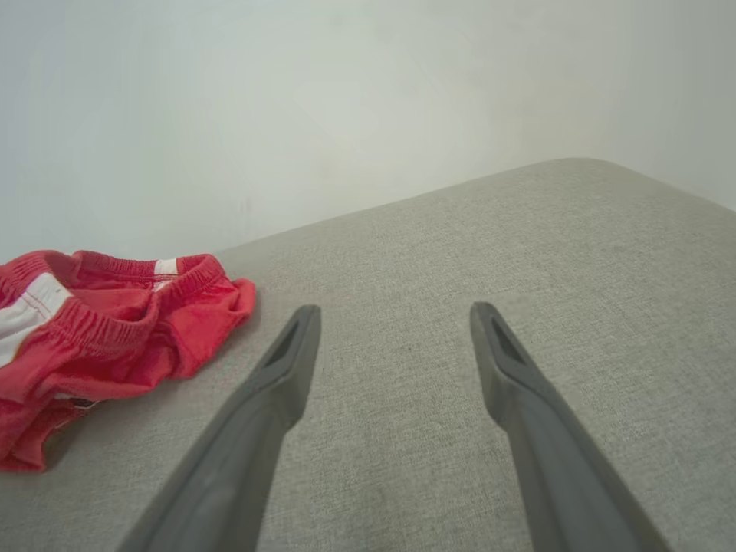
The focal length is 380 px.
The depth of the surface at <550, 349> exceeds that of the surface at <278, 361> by 10.1 centimetres.
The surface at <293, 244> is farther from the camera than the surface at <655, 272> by 18.0 centimetres.
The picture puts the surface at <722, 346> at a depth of 16.1 centimetres.
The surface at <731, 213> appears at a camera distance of 25.5 centimetres.
